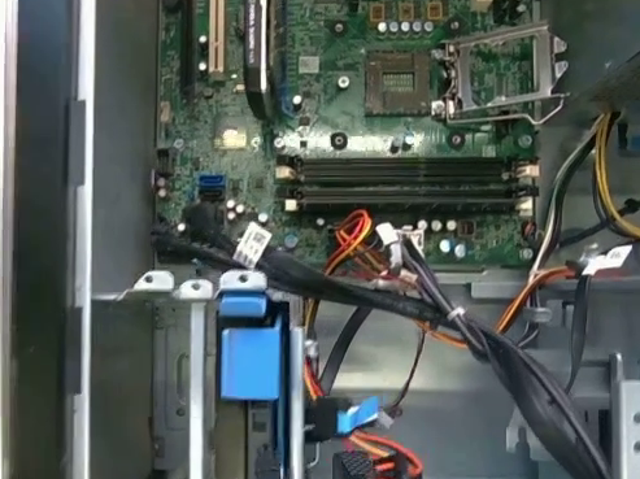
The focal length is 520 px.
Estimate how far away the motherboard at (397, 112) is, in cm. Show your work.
Actual size: about 23.1 cm
Edge pixels: (160, 110), (530, 114)
Size in the image = sqrt((530 - 160)^2 + (114 - 110)^2) = 370 px
Depth = focal length * actual size / size in the image = 520 * 23.1 / 370 = 32.5 cm
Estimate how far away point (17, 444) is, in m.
0.181
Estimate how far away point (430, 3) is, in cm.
32.5
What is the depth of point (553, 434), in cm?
21.7
